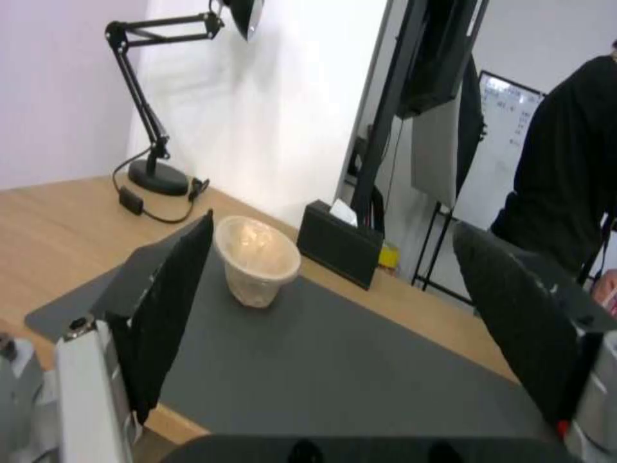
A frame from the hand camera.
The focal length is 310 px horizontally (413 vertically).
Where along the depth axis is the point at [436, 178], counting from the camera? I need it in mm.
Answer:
1943
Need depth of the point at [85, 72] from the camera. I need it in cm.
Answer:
90.1
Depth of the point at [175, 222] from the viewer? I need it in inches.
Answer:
26.2
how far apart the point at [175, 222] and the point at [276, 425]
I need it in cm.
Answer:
43.8
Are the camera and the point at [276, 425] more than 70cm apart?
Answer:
no
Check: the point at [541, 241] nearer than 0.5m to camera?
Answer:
no
